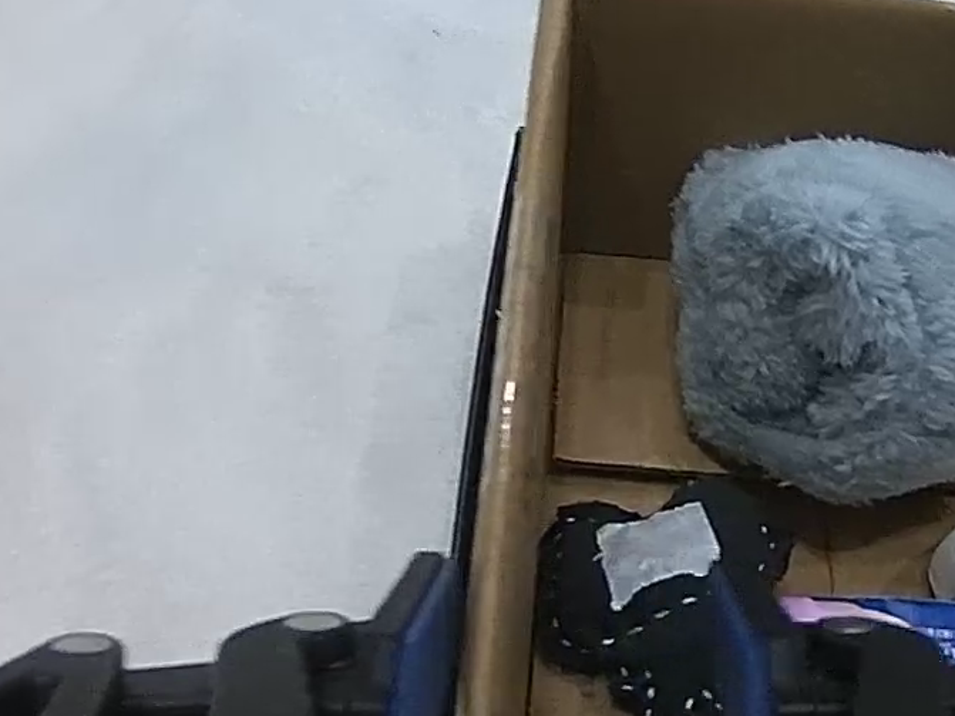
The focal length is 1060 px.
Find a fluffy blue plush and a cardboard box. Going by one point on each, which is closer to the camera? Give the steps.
Fluffy blue plush: at (870, 329), depth: about 20.2 cm
Cardboard box: at (656, 66), depth: about 24.5 cm
Depths: 20.2 < 24.5
Answer: fluffy blue plush
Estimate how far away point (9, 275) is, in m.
0.309
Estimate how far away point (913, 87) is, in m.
0.244
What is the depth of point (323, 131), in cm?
34.8
